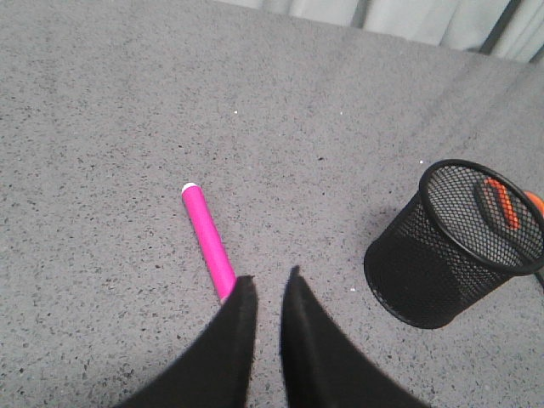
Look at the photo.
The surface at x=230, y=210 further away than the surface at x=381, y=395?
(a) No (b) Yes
b
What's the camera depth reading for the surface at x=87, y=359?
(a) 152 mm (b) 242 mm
b
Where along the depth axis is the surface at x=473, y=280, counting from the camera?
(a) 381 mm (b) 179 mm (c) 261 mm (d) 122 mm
c
